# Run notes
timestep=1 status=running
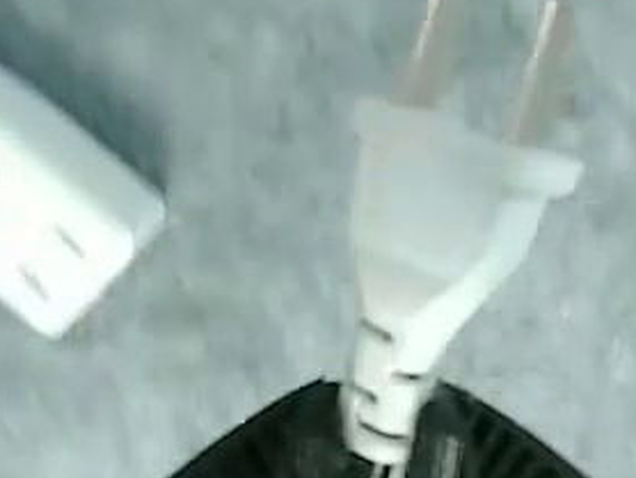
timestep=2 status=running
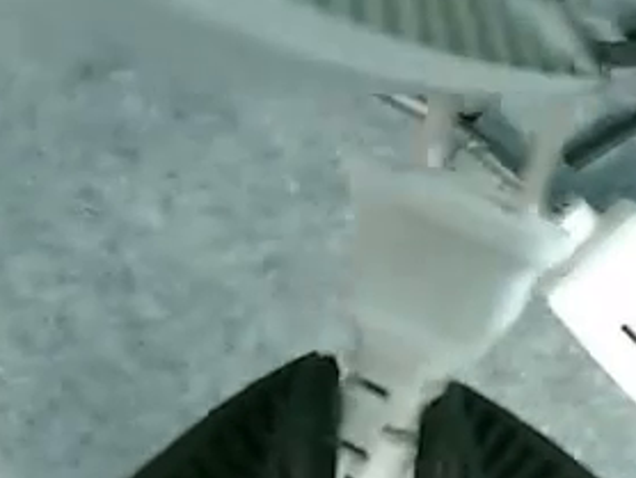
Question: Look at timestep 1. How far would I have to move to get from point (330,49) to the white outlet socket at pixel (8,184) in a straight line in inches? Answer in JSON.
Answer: {"result_in": 2.7}

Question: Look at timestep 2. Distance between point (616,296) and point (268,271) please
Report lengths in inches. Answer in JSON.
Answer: {"result_in": 2.8}

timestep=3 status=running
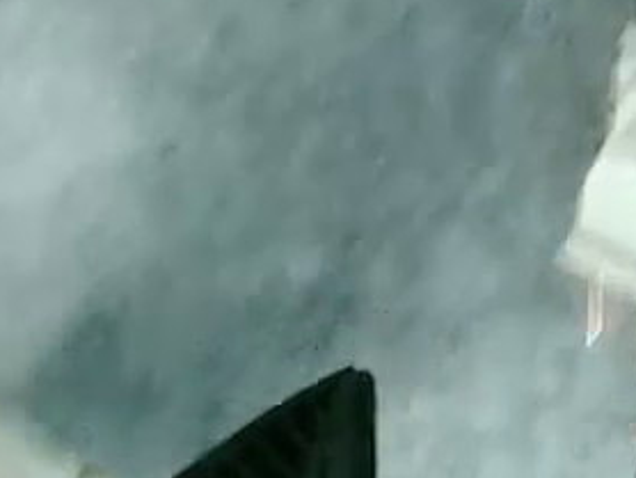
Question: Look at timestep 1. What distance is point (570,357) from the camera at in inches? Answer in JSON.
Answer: {"result_in": 8.5}

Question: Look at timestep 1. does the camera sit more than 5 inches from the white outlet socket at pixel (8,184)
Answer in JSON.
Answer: {"result": true}

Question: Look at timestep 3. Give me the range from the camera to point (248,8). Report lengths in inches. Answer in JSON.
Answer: {"result_in": 6.5}

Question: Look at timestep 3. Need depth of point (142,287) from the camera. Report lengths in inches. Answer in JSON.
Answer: {"result_in": 7.7}

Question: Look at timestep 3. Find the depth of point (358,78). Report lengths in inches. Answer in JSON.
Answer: {"result_in": 6.6}

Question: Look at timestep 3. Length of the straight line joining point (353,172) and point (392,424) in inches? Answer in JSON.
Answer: {"result_in": 2.1}

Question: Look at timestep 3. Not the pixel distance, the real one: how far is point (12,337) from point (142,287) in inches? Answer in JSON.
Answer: {"result_in": 1.1}

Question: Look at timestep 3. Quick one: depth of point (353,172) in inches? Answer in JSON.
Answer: {"result_in": 6.9}

